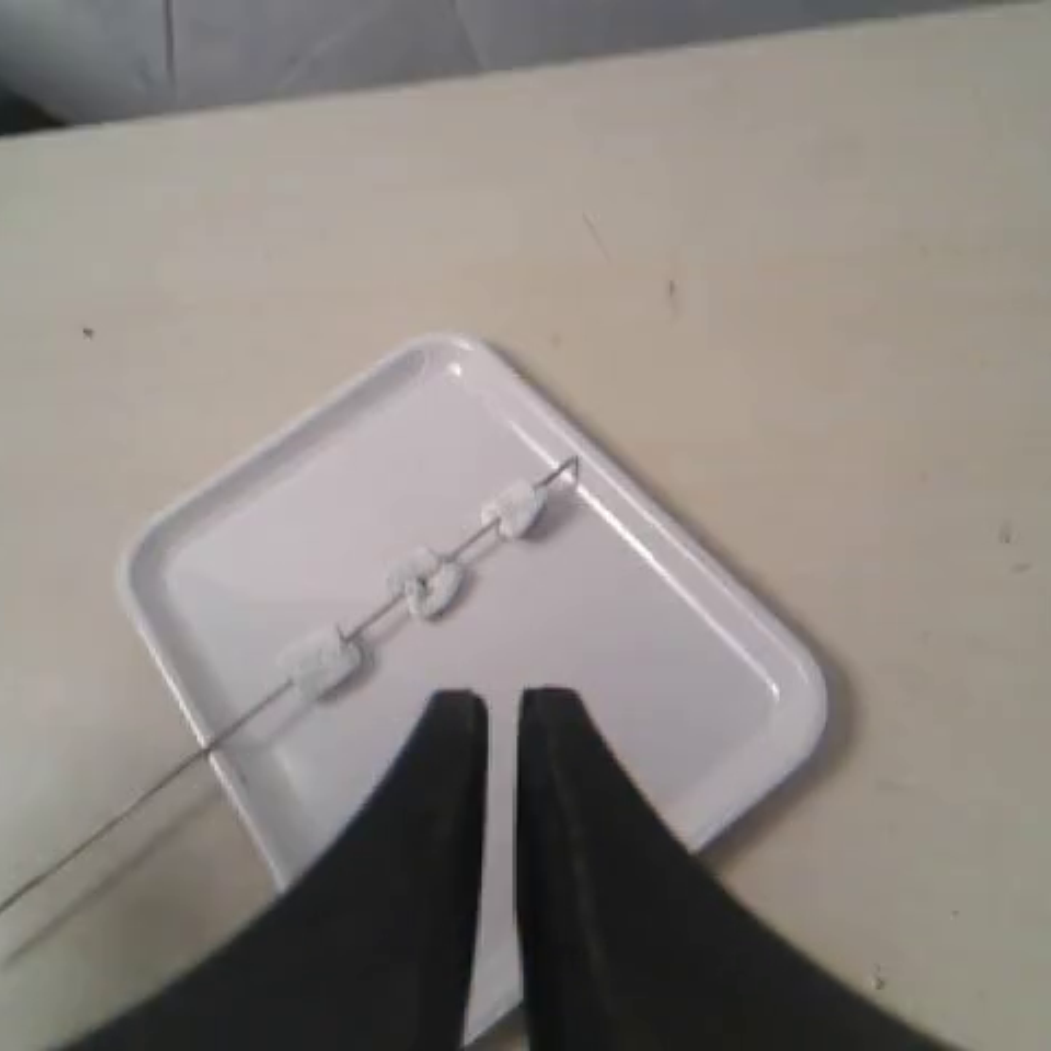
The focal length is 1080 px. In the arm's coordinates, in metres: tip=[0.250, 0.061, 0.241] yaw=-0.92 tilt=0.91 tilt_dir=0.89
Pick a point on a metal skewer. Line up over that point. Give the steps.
Metal skewer: at (237, 723)
Going straight down, the gripper lands at: (729, 984)
Offset right in the image ≈ -0.181 m
Offset up in the image ≈ 0.095 m
Image right, in the arm's axes = (cos(yaw), sin(yaw)) = (cos(-0.92), sin(-0.92)) = (0.606, -0.796)
Image up, in the arm's axes = (-sin(yaw), cos(yaw)) = (0.796, 0.606)
Move = offset right × image right + offset up × image up = -0.181 × (0.606, -0.796) + 0.095 × (0.796, 0.606) = (-0.034, 0.202) m
Target = tip + move = (0.250, 0.061) + (-0.034, 0.202) = (0.216, 0.263) m
Distance to move = √((-0.034)² + 0.202²) = 0.205 m
Lined up before the move (within 0.02 m)? 0.205 ≥ 0.02, so no
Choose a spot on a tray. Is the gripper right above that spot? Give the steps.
Tray: at (611, 607)
Going straight down, the gripper lands at: (729, 984)
Offset right in the image ≈ -0.032 m
Offset up in the image ≈ 0.131 m
Image right, in the arm's axes = (cos(yaw), sin(yaw)) = (cos(-0.92), sin(-0.92)) = (0.606, -0.796)
Image up, in the arm's axes = (-sin(yaw), cos(yaw)) = (0.796, 0.606)
Move = offset right × image right + offset up × image up = -0.032 × (0.606, -0.796) + 0.131 × (0.796, 0.606) = (0.085, 0.105) m
Target = tip + move = (0.250, 0.061) + (0.085, 0.105) = (0.335, 0.166) m
Distance to move = √(0.085² + 0.105²) = 0.135 m
Lined up (within 0.02 m)? 0.135 ≥ 0.02, so no
